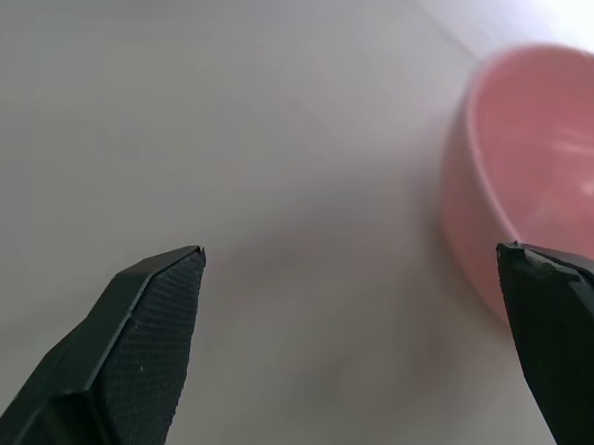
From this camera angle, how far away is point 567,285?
70 millimetres

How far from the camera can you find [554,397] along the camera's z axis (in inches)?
2.89

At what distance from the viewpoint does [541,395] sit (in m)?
0.078

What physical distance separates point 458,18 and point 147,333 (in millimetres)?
287

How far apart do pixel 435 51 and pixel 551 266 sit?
211mm

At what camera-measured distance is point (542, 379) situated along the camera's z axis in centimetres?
7.8

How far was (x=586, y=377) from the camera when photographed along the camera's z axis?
66 millimetres

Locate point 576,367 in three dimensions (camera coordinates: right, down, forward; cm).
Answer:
(4.5, 2.4, 6.9)

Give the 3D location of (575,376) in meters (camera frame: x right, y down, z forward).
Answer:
(0.045, 0.025, 0.069)

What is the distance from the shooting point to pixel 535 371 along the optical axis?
3.17 inches

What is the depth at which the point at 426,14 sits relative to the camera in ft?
0.873

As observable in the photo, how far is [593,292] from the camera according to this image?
0.068 metres

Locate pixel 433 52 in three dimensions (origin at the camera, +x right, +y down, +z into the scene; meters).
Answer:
(0.081, -0.101, 0.251)

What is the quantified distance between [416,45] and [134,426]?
245 mm

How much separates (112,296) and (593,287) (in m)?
0.079

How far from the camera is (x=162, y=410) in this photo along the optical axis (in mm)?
76

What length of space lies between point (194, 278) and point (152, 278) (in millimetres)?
20
